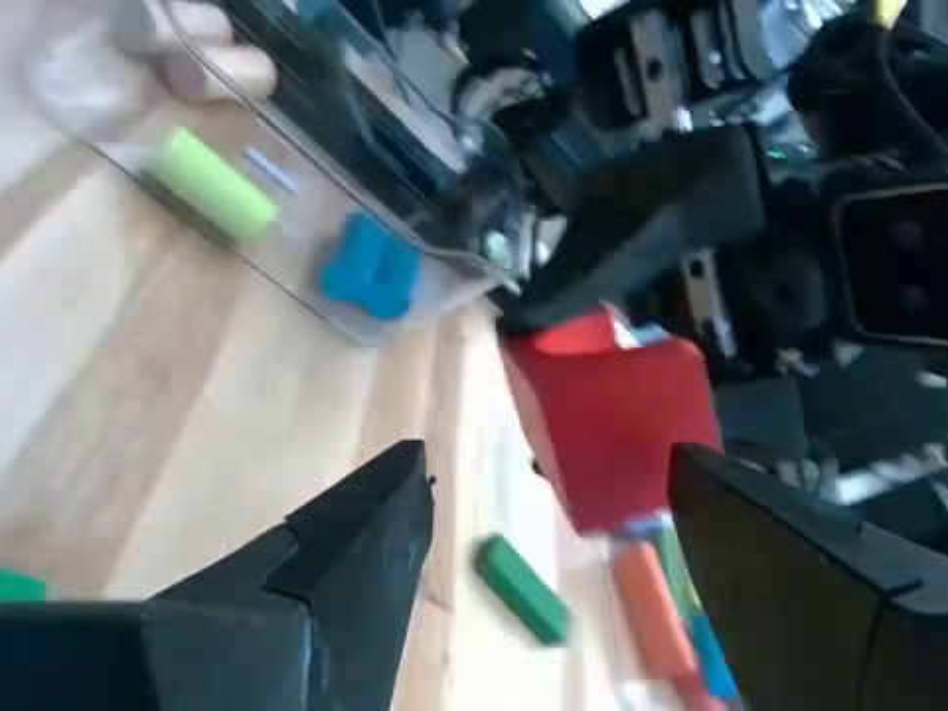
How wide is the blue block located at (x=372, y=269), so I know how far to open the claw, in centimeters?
5.2 cm or so.

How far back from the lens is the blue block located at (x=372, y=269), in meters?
About 0.387 m.

